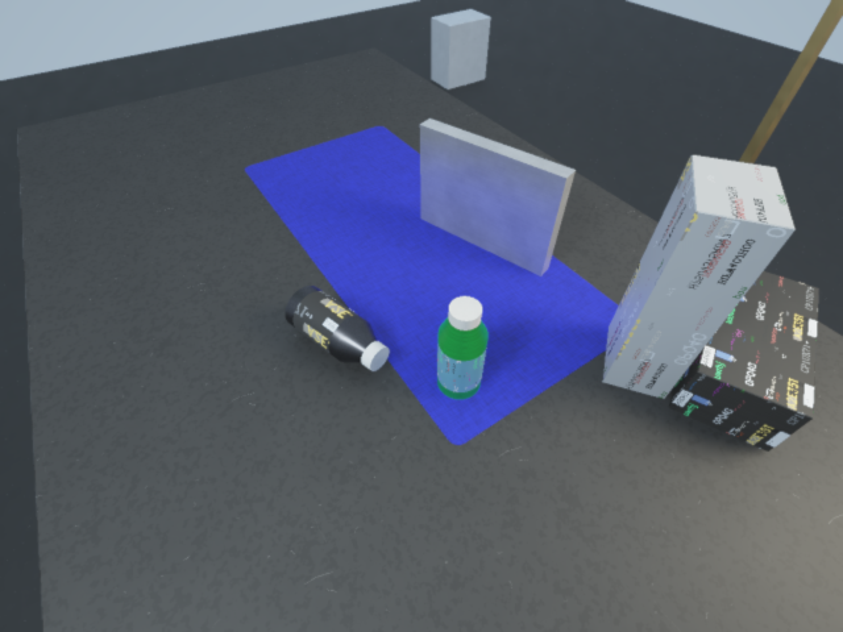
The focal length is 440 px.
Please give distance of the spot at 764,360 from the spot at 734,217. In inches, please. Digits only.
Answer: 8
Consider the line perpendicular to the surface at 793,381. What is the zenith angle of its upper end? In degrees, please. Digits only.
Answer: 0
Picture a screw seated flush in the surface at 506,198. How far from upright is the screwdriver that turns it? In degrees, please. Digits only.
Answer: 90
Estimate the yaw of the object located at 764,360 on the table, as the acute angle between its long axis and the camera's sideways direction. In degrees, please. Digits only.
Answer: 58
